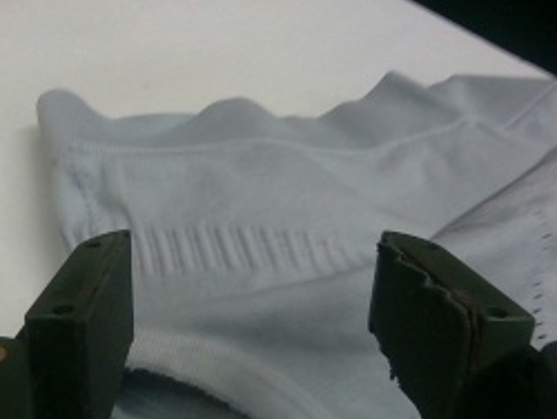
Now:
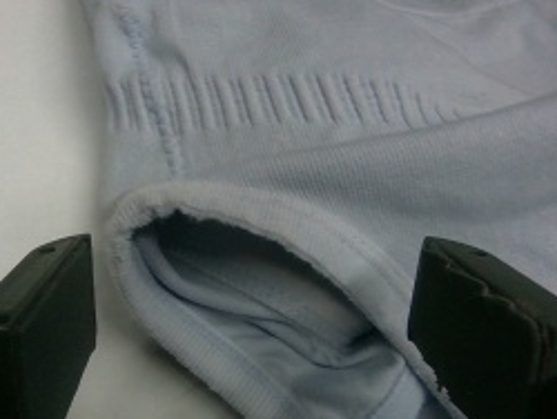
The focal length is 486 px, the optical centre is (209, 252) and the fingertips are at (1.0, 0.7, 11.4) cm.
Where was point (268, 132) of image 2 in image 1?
[196, 279]
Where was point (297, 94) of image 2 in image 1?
[221, 244]
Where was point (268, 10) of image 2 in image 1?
[200, 164]
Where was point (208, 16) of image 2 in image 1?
[149, 171]
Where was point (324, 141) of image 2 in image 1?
[243, 288]
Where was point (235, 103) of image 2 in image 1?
[169, 252]
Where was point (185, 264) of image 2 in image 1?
[127, 396]
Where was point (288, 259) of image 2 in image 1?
[210, 398]
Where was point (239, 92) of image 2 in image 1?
[173, 241]
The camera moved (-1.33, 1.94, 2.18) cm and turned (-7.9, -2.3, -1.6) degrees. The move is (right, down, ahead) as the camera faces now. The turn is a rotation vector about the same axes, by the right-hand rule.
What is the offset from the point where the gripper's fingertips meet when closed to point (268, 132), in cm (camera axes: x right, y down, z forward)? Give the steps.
Same point in image 1: (196, 279)
Lens distortion: small
Corrected for the turn = (196, 279) rotated by (7.9, 2.3, 1.6) degrees = (216, 212)
Disparity in y = 212 − 132 = 80 px
Pixels from centre = 212 − 252 = -40 px
Depth = (focal length × move down − pixels from centre × move ahead) / disparity = (486 × 1.94 − (-40) × 2.18) / 80 = (942.84 − (-87.2)) / 80 = 1030.04 / 80 = 12.9 cm
Right of the camera = (x − centre x) × depth / focal length = (268 − 209) × 12.9 / 486 = 1.6 cm
Down from the camera = (y − centre y) × depth / focal length = (132 − 252) × 12.9 / 486 = -3.2 cm
Offset = (right, down, depth) − fingertips = (1.6, -3.2, 12.9) − (1.0, 0.7, 11.4) = (0.6, -3.9, 1.5) cm
Is that point where the fingertips would close? no
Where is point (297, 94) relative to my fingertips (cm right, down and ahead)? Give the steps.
Same point in image 1: (221, 244)
Lens distortion: small
Corrected for the turn = (221, 244) rotated by (7.9, 2.3, 1.6) degrees = (242, 177)
Disparity in y = 177 − 94 = 83 px
Pixels from centre = 177 − 252 = -75 px
Depth = (focal length × move down − pixels from centre × move ahead) / disparity = (486 × 1.94 − (-75) × 2.18) / 83 = (942.84 − (-163.5)) / 83 = 1106.34 / 83 = 13.3 cm
Right of the camera = (x − centre x) × depth / focal length = (297 − 209) × 13.3 / 486 = 2.4 cm
Down from the camera = (y − centre y) × depth / focal length = (94 − 252) × 13.3 / 486 = -4.3 cm
Offset = (right, down, depth) − fingertips = (2.4, -4.3, 13.3) − (1.0, 0.7, 11.4) = (1.4, -5.0, 1.9) cm
Is that point where the fingertips would close? no
